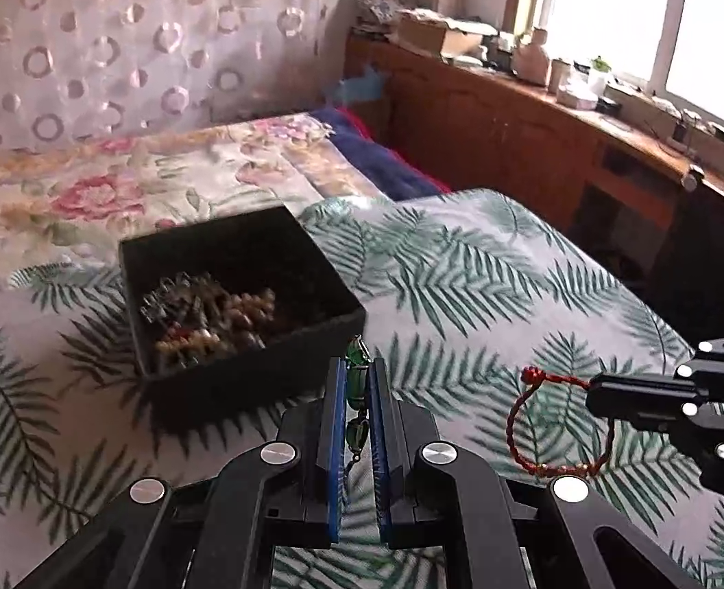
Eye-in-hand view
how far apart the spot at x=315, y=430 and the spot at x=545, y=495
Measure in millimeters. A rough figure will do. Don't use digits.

fifty-two millimetres

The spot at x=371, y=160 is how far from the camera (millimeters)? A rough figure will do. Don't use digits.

one thousand one hundred ninety-nine millimetres

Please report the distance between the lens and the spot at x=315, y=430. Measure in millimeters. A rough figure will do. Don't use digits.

ninety-four millimetres

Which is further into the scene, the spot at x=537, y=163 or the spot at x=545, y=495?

the spot at x=537, y=163

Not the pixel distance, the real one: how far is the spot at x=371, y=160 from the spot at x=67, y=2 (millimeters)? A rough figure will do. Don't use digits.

one thousand five hundred twenty millimetres

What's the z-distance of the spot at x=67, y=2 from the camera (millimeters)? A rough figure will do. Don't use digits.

one thousand one hundred twenty-five millimetres

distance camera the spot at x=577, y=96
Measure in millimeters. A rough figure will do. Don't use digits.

one thousand one hundred ninety-six millimetres

